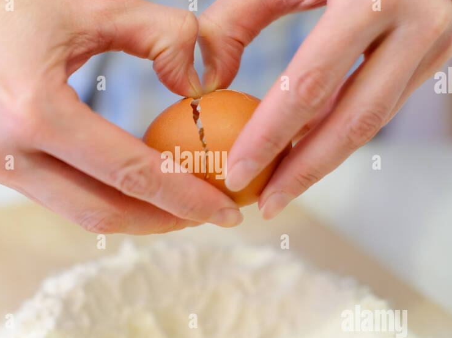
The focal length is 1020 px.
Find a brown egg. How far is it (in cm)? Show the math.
Location: (214, 138)
Edge pixels: (161, 113), (269, 176)
Span in pixels = √((269 - 161)² + (176 - 113)²) = 125 px
Real span ≈ 5.0 cm
Distance = focal length × real span / span in pixels = 1020 × 5.0 / 125 = 40.8 cm
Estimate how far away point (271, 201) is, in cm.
40.4
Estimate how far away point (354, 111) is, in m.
0.39
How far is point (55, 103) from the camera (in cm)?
35.9
